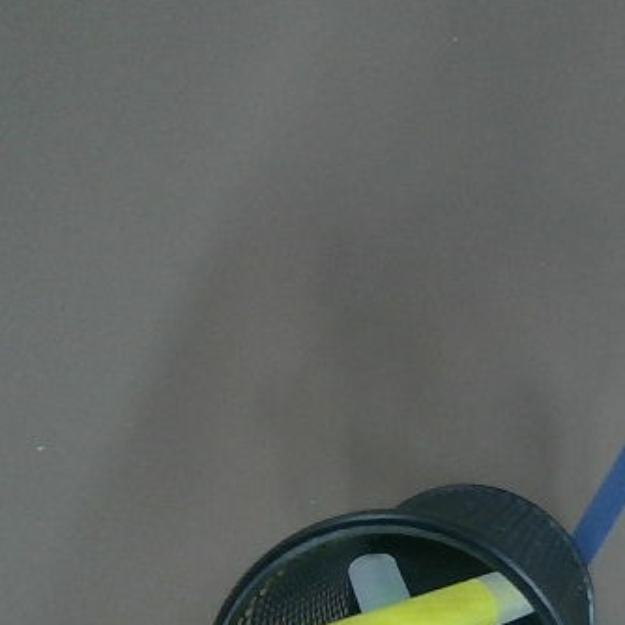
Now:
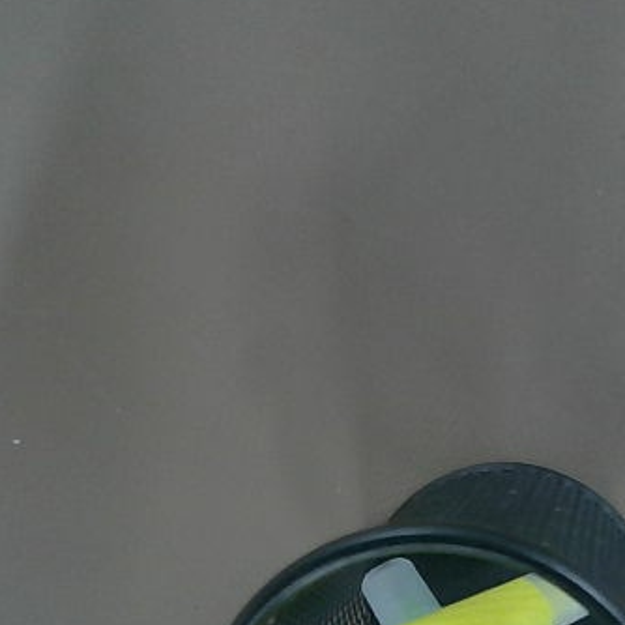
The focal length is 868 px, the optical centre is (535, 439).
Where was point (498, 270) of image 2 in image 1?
[459, 326]
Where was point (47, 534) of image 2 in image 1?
[79, 529]
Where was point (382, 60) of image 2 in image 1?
[373, 155]
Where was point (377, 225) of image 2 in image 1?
[362, 286]
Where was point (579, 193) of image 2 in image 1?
[527, 267]
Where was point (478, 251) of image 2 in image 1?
[443, 311]
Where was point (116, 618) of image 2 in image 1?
[131, 603]
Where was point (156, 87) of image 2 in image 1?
[191, 168]
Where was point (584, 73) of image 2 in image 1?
[534, 172]
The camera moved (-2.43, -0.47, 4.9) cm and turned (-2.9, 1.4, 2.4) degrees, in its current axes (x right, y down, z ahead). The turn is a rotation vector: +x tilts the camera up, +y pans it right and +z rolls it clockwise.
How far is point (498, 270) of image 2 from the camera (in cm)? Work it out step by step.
Match in image 1: (459, 326)
Lens distortion: small
Corrected for the turn = (459, 326) rotated by (2.9, -1.4, -2.4) degrees = (431, 284)
Parallax in x = 431 − 498 = -67 px
Pixels from centre = 431 − 535 = -104 px
Depth = (focal length × move right − pixels from centre × move ahead) / parallax = (868 × (-2.43) − (-104) × 4.9) / (-67) = (-2109.24 − (-509.6)) / (-67) = -1599.64 / (-67) = 23.9 cm
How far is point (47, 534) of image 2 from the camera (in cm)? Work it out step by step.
Match in image 1: (79, 529)
Lens distortion: small
Corrected for the turn = (79, 529) rotated by (2.9, -1.4, -2.4) degrees = (57, 505)
Parallax in y = 505 − 534 = -29 px
Pixels from centre = 505 − 439 = 66 px
Depth = (focal length × move down − pixels from centre × move ahead) / parallax = (868 × (-0.47) − 66 × 4.9) / (-29) = (-407.96 − 323.4) / (-29) = -731.36 / (-29) = 25.2 cm
